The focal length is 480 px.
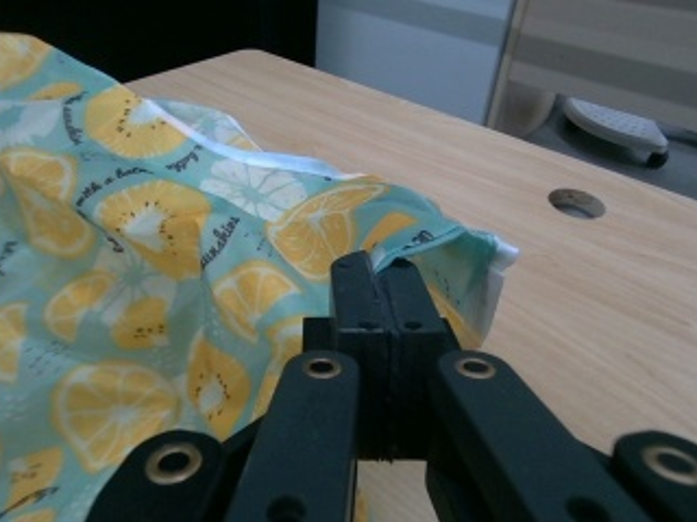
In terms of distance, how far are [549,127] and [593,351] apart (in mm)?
1721

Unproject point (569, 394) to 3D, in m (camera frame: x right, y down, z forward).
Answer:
(0.129, 0.078, 0.282)

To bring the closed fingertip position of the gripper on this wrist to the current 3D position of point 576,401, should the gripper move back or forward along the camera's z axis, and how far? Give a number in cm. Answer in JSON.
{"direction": "forward", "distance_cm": 16.6}

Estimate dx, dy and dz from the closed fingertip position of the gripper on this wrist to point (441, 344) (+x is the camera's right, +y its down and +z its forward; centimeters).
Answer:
(1.2, 0.8, -3.2)

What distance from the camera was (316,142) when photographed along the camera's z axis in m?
0.510

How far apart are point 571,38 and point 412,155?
40.77 inches

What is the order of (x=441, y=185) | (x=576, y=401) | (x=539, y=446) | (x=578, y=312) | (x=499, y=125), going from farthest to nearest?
(x=499, y=125) → (x=441, y=185) → (x=578, y=312) → (x=576, y=401) → (x=539, y=446)

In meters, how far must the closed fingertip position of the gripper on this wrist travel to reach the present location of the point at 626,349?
0.269

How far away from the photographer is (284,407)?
2.44 inches

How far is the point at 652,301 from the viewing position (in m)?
0.347

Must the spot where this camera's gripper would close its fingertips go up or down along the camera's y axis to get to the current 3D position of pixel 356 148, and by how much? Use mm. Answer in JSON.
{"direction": "up", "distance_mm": 125}

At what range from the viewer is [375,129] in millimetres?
541

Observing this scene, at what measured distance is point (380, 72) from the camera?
64.13 inches

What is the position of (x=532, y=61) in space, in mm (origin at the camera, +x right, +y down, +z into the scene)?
(515, -560, 1345)

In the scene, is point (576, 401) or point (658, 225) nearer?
point (576, 401)

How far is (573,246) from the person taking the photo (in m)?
0.391

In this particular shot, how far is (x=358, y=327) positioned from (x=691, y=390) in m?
0.297

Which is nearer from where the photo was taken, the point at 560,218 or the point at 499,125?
the point at 560,218

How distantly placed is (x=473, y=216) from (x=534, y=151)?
156 millimetres

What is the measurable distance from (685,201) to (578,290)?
0.194 metres

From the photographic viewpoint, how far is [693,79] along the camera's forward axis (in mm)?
1151

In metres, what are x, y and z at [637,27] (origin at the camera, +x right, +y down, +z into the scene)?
(0.695, -0.566, 1.164)

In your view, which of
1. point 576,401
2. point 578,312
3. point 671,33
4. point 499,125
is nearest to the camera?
point 576,401

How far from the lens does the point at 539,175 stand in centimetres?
47.6

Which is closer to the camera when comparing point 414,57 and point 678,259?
point 678,259

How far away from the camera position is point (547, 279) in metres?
0.359

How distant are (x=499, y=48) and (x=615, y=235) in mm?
1133
